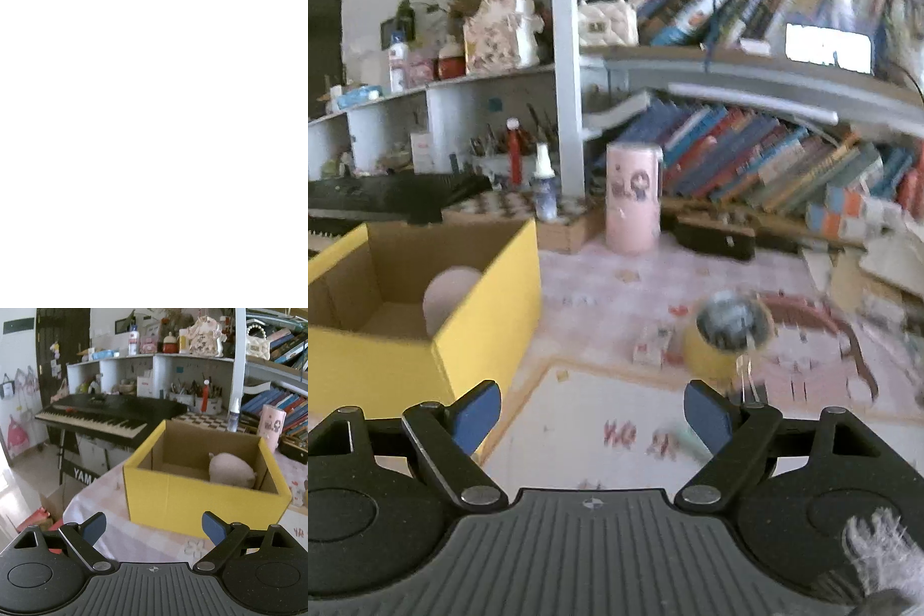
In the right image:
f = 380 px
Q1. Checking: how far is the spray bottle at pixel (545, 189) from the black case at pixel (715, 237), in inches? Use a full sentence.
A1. The distance from the spray bottle at pixel (545, 189) to the black case at pixel (715, 237) is 10.9in.

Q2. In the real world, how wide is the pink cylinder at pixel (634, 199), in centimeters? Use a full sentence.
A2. The real-world width of the pink cylinder at pixel (634, 199) is close to 8.2cm.

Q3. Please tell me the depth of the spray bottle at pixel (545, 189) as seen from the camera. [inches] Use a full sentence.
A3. The spray bottle at pixel (545, 189) appears at a camera distance of 22.5in.

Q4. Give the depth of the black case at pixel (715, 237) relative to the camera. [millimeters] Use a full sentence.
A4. The depth of the black case at pixel (715, 237) is 559mm.

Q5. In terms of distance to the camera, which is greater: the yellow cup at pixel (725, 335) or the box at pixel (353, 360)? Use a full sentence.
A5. For the yellow cup at pixel (725, 335) versus the box at pixel (353, 360), the deeper object is the yellow cup.

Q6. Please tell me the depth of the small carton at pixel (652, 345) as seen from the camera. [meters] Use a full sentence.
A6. The small carton at pixel (652, 345) lies at roughly 0.371m from the camera.

